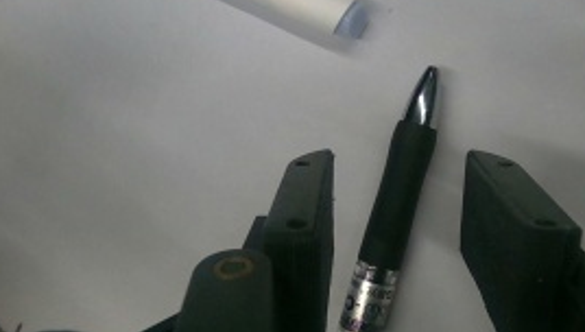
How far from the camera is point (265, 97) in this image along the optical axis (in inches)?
6.04

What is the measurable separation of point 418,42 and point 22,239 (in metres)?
0.169

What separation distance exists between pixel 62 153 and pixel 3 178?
34mm

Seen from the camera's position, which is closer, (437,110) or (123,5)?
(437,110)

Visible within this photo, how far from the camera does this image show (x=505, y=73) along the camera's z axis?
0.392ft

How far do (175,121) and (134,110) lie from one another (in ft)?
0.064

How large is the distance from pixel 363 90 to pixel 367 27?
19mm

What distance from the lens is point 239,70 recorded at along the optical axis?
0.159m

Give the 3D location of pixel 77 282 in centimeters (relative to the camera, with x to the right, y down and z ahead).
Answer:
(-7.8, 4.3, 18.4)

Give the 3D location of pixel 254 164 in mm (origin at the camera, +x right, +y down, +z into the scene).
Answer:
(-12, 0, 153)

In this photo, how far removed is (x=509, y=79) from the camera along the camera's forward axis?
11.9 centimetres

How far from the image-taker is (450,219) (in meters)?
0.123

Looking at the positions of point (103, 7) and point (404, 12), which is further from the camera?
point (103, 7)

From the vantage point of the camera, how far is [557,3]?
0.376ft

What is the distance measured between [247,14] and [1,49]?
0.401 ft

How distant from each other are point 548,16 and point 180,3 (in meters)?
0.122

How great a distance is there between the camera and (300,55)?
0.488ft

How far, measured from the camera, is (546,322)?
0.197ft

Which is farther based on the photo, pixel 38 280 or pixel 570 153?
pixel 38 280

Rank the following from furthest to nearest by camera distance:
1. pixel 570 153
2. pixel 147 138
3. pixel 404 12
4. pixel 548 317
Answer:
pixel 147 138 > pixel 404 12 > pixel 570 153 > pixel 548 317

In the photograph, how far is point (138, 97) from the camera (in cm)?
17.8

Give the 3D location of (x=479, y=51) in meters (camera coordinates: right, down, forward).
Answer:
(0.051, -0.031, 0.123)

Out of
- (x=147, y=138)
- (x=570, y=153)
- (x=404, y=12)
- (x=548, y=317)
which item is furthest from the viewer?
(x=147, y=138)
